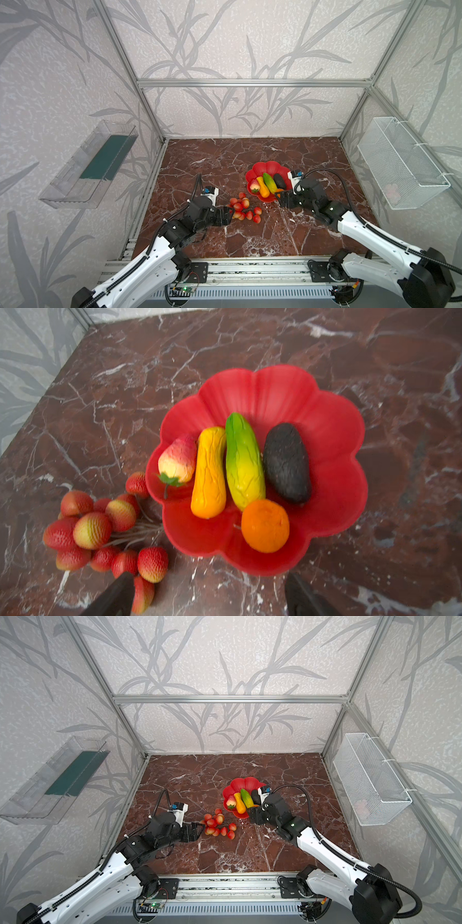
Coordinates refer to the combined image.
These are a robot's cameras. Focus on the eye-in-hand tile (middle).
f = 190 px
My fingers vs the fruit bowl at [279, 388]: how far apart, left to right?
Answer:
right by 10.2 centimetres
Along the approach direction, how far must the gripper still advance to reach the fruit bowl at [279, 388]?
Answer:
21.6 centimetres
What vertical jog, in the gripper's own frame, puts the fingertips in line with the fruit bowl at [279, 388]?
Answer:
up by 7.1 centimetres
